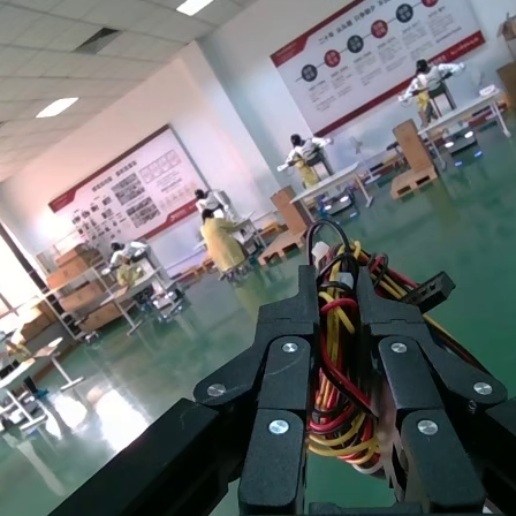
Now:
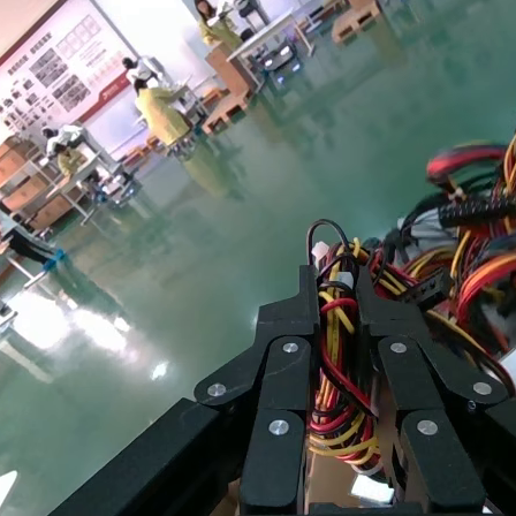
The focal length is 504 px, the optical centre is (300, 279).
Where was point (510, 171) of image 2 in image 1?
out of view
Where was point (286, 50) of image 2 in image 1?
[345, 198]
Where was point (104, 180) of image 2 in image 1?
[156, 294]
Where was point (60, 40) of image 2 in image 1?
[143, 167]
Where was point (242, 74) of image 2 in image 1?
[302, 215]
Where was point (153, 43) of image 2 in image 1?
[224, 178]
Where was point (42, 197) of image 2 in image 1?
[95, 302]
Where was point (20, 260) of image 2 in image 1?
[60, 361]
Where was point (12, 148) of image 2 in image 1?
[79, 254]
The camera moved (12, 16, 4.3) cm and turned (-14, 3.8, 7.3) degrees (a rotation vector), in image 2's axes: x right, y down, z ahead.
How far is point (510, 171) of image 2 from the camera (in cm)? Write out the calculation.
Match in image 1: out of view, so can't triangulate
Depth: about 33.3 cm
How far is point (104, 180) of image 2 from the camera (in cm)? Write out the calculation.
Match in image 1: (156, 294)
Lens distortion: small
With the camera's turn undone = (156, 294) rotated by (14, -3.8, -7.3) degrees = (111, 190)
Shift in y = 190 - 180 = 10 px
Pixels from centre = 190 - 279 = -89 px
Depth = (focal length * move down - pixels from centre * move ahead) / shift = (504 * 16 - (-89) * 4.3) / 10 = (8064 - (-382.7)) / 10 = 8446.7 / 10 = 844.7 cm
